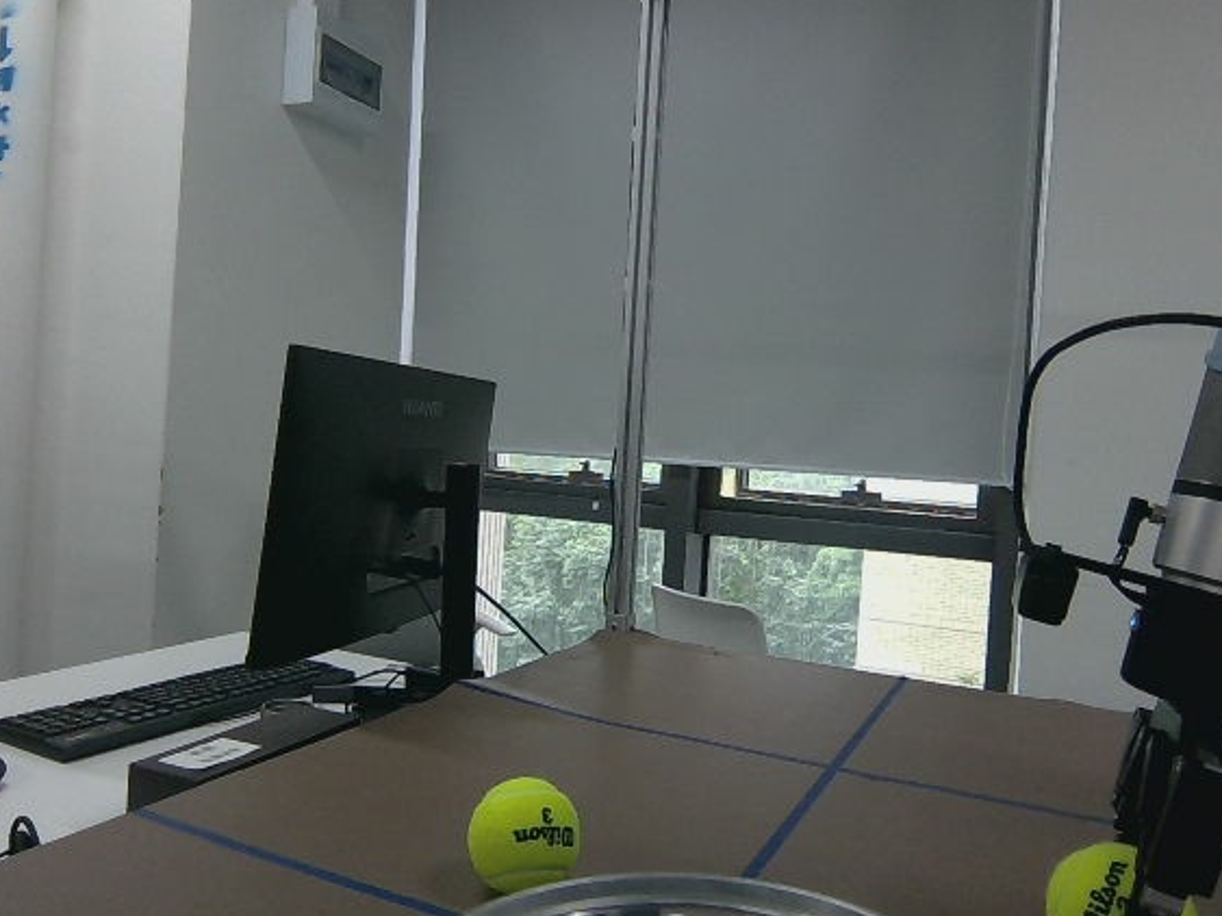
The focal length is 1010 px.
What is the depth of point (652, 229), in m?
1.380
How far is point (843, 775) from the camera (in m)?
0.868
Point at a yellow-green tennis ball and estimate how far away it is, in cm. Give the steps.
Position in the image: (526, 825)
Edge pixels: (467, 845), (577, 819)
Apparent span = √((577 - 467)² + (845 - 819)²) = 113 px
True span ≈ 6.7 cm
Distance = focal length × true span / apparent span = 1010 × 6.7 / 113 = 59.9 cm
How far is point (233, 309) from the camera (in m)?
2.332
